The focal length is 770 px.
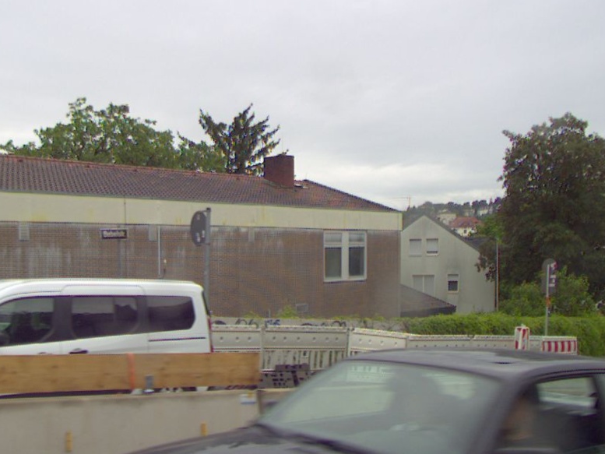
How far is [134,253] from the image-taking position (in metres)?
24.9

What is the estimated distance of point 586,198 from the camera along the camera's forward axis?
55772 millimetres

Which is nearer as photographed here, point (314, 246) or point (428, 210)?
point (314, 246)

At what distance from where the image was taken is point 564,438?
3.86m

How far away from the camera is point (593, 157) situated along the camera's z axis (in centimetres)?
5585

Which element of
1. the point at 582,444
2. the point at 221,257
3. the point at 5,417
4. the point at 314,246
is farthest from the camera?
the point at 314,246

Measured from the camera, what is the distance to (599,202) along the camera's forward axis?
190ft

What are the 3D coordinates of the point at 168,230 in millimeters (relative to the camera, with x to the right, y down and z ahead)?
(-4608, 92, 26140)

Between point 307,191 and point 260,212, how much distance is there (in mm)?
6587

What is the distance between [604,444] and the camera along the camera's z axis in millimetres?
3777

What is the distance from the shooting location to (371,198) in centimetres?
3876

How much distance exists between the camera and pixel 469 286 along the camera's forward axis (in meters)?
62.0

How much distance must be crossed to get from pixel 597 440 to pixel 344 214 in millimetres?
30763

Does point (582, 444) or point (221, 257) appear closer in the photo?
point (582, 444)

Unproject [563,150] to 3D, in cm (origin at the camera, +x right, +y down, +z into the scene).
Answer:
(1691, -463, 5552)

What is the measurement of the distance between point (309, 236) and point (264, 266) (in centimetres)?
315

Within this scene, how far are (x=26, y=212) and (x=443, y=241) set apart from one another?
44955 millimetres

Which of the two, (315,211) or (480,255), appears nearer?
(315,211)

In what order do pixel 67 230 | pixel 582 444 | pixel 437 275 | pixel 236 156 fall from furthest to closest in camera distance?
pixel 437 275 > pixel 236 156 > pixel 67 230 > pixel 582 444

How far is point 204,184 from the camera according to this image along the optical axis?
31.2 metres

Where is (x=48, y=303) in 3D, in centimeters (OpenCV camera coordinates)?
(-297, 84, 863)

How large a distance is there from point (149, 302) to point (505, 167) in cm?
5388

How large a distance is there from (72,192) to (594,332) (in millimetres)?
20487
